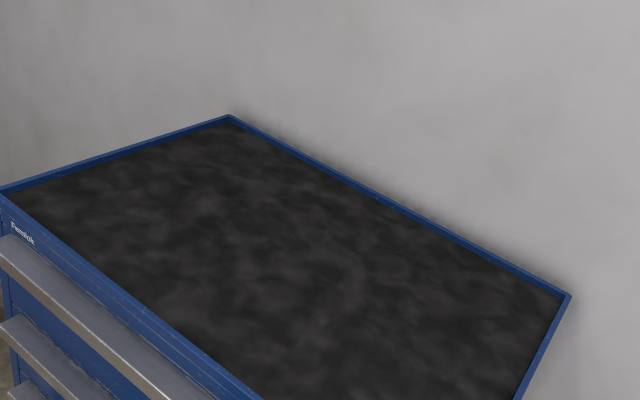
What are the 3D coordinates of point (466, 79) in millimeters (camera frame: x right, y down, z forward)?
(213, -175, 814)

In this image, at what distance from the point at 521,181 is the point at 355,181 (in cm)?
27.3

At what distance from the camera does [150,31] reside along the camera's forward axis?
1.164 m

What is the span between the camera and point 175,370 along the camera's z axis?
0.612m

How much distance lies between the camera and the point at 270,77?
102.2 cm

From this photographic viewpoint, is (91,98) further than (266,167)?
Yes

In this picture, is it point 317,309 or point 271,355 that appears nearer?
point 271,355

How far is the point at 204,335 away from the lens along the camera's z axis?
2.034ft

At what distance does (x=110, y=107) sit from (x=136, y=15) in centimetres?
25.8

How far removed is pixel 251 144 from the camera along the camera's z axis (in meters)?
1.018

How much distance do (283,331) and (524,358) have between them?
0.990 feet

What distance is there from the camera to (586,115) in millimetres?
738

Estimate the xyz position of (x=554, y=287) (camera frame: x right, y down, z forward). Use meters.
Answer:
(0.342, 0.128, 0.817)

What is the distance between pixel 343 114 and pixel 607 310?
1.660 ft

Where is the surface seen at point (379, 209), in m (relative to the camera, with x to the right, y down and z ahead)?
(0.098, 0.016, 0.919)

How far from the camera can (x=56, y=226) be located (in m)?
0.721

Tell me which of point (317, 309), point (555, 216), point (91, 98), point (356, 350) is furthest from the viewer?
point (91, 98)

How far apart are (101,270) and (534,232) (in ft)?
1.981

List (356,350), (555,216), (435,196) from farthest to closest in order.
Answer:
(435,196)
(555,216)
(356,350)

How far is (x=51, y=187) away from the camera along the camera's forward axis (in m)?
0.788

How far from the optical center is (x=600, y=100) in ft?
2.370

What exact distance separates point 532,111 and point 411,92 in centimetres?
18.5

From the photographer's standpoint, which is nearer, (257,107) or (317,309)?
(317,309)
